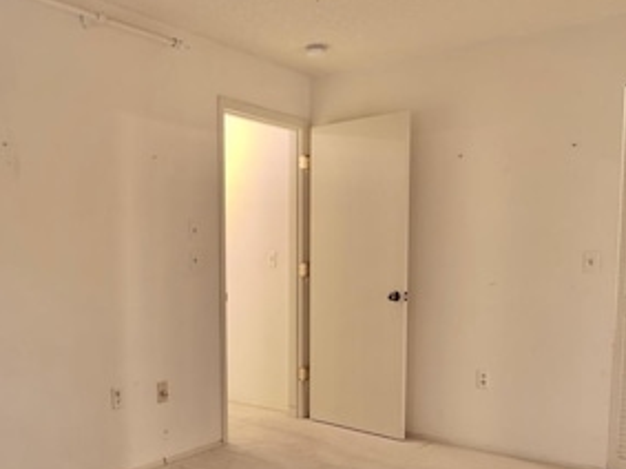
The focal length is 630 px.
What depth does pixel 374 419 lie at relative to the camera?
4.07 meters

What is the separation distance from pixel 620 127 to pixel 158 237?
2503mm

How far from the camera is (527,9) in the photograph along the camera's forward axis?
340 cm

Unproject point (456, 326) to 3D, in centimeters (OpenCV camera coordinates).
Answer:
(88, 58, 393)

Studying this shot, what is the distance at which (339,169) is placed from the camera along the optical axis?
14.2ft

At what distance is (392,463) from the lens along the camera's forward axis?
3512 millimetres

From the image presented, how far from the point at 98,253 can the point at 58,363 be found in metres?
0.58

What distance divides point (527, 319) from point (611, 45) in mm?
1497

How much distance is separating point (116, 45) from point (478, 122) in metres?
2.09

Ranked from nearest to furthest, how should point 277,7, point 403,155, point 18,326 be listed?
1. point 18,326
2. point 277,7
3. point 403,155

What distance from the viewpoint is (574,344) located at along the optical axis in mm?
3528

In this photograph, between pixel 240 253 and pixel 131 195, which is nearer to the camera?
pixel 131 195

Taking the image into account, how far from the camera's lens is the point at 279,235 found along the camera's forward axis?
4.68 metres

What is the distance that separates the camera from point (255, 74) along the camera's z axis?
4128mm

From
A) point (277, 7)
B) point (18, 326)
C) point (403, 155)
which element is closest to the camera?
point (18, 326)

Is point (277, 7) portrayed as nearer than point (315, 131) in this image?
Yes

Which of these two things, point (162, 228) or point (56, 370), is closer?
point (56, 370)

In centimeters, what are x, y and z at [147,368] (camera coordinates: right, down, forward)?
(-91, 74, 336)

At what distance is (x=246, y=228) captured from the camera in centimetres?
491

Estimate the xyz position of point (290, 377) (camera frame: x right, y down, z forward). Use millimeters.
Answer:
(-170, 1061, 4554)

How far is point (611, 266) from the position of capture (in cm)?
344

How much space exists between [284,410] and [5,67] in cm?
294

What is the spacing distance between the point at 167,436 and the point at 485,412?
191 cm
